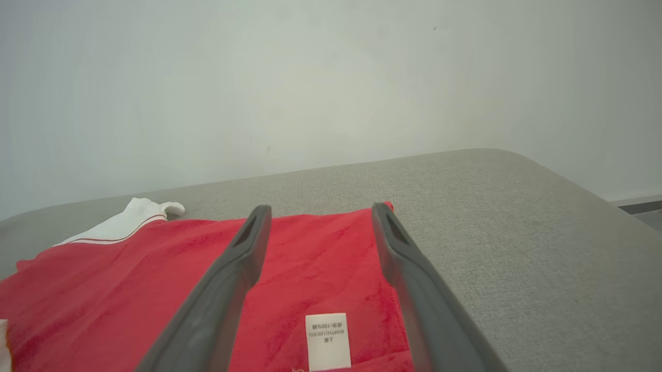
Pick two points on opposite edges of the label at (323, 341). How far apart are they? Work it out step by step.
True size ≈ 2.6 cm
Edge pixels: (307, 343), (348, 340)
Size in the image = √((348 − 307)² + (343 − 340)²) = 41 px
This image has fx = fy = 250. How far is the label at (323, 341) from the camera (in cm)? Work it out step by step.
Depth = focal length × true size / size in the image = 250 × 2.6 / 41 = 15.9 cm
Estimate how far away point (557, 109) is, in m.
0.560
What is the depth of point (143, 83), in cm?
53.1
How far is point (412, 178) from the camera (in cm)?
36.6
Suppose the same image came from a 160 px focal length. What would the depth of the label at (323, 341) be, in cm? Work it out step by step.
Depth = focal length × true size / size in the image = 160 × 2.6 / 41 = 10.1 cm
